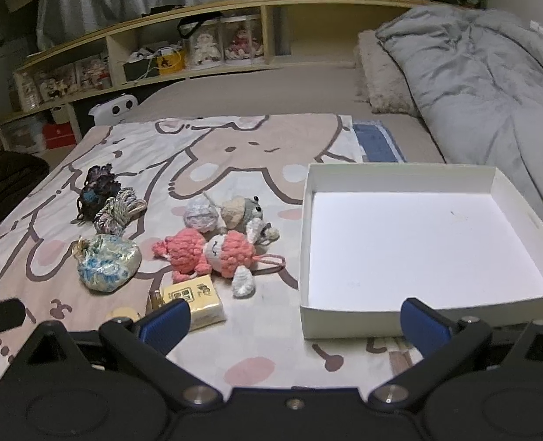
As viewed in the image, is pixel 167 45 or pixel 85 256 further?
pixel 167 45

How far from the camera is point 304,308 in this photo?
10.71 inches

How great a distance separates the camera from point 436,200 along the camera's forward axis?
0.458 m

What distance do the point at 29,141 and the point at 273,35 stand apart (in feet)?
4.895

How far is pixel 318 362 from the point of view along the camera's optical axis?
277 millimetres

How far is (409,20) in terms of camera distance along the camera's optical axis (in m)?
0.742

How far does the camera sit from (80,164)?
0.663 meters

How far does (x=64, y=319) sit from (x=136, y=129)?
0.597m

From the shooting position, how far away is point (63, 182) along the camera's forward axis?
1.959 ft

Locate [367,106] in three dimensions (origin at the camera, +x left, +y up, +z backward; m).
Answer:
(-0.277, 0.336, -0.886)

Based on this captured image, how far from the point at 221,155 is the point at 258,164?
9.1cm

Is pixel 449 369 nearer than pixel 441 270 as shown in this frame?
Yes

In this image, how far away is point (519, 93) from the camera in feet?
1.628

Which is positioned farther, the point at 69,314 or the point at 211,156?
the point at 211,156

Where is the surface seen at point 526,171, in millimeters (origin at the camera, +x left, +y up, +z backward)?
(-390, 78, -386)

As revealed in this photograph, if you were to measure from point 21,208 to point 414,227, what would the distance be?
2.393ft

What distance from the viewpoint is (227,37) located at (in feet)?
4.037
